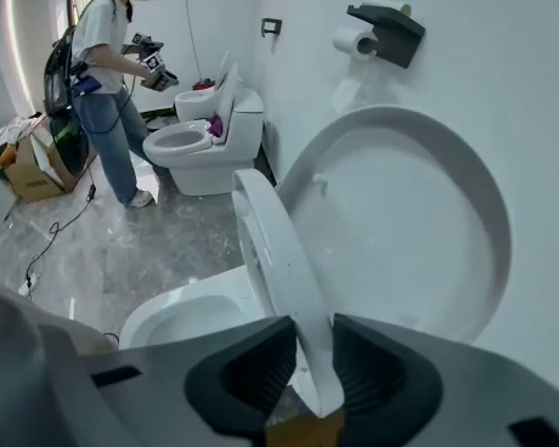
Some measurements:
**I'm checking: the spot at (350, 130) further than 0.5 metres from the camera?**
no

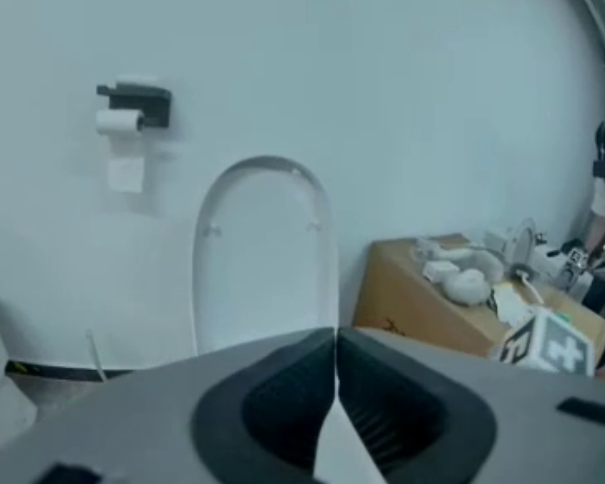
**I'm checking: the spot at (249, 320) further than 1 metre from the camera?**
no

